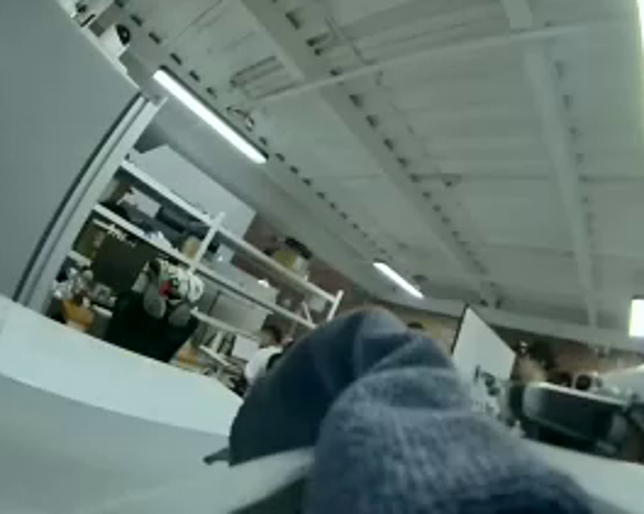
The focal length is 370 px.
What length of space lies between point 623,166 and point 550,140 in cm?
65.1

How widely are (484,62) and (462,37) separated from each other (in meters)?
0.190

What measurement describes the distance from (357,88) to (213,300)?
3649mm

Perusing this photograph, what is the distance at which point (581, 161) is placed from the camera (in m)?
1.984

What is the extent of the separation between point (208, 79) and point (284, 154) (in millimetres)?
1092

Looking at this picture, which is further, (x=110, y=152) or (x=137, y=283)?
(x=137, y=283)

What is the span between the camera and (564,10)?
1239 mm

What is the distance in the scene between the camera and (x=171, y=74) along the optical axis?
8.500ft

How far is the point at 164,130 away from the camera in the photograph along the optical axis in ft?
11.311

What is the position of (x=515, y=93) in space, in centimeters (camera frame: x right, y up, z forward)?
(110.0, 98.1, 183.7)

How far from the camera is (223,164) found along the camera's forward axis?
3.940 m

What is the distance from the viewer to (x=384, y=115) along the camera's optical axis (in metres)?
2.618

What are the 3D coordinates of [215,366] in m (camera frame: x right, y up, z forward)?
(-0.975, -0.980, 3.287)

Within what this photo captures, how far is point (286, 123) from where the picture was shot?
10.876ft

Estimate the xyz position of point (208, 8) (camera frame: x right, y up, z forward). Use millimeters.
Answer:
(-867, 1732, 2336)

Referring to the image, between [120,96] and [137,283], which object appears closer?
[120,96]

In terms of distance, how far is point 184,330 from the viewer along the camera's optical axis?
2.197m

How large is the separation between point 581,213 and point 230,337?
3.216m

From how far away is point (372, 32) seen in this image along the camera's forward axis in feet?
6.474

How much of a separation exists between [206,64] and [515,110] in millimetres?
2549
